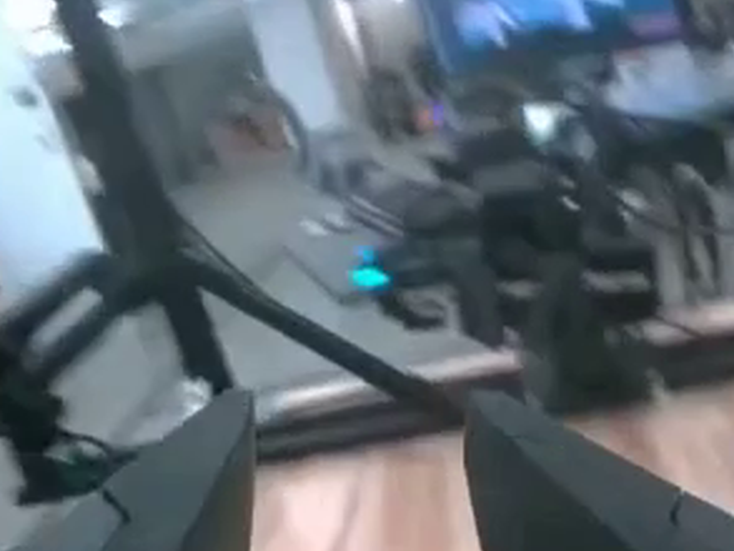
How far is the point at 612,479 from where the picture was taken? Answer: 8.0 cm
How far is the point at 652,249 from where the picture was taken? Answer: 61.3 cm
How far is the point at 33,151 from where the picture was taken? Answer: 365.8 cm
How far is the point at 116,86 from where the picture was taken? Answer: 74.7 cm
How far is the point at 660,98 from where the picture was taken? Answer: 123.9 cm
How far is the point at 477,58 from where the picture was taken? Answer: 143.0 cm
